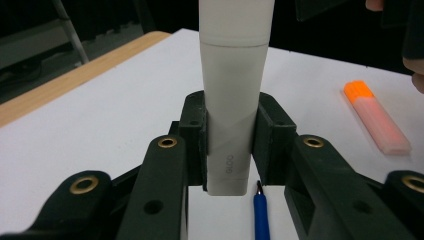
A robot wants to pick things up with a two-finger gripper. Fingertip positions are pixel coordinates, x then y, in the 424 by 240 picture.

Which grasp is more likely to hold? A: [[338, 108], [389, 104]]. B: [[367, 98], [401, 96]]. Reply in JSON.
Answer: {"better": "A", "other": "finger_hits_object"}

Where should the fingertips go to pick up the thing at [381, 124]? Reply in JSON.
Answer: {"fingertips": [[341, 113], [395, 112]]}

